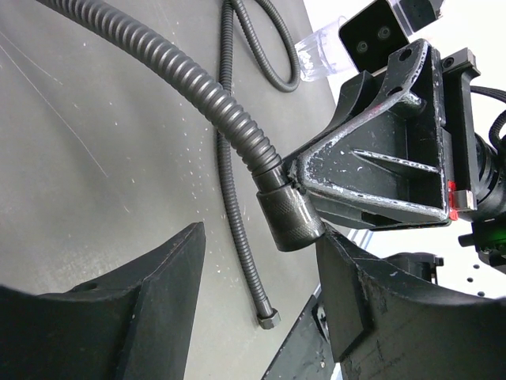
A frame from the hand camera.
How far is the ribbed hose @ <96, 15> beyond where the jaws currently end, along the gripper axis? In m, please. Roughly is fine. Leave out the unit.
0.05

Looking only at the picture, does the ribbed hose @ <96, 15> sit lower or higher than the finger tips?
higher

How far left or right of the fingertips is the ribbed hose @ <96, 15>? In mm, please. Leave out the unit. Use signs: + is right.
-64

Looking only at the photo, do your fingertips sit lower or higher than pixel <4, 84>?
lower

